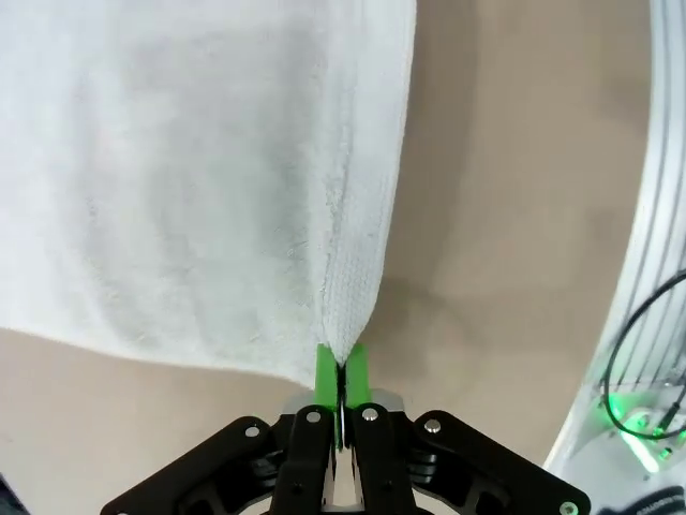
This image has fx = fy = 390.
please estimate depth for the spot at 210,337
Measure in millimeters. The spot at 210,337 sits about 194 mm away.
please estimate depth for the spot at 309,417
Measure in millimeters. The spot at 309,417 sits about 103 mm away.
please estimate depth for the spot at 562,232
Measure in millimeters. The spot at 562,232 sits about 159 mm away.
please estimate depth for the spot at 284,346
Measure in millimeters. The spot at 284,346 sits about 192 mm away.
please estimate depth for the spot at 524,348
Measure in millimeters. The spot at 524,348 sits about 182 mm away.
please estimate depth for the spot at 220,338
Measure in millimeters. The spot at 220,338 sits about 194 mm away.
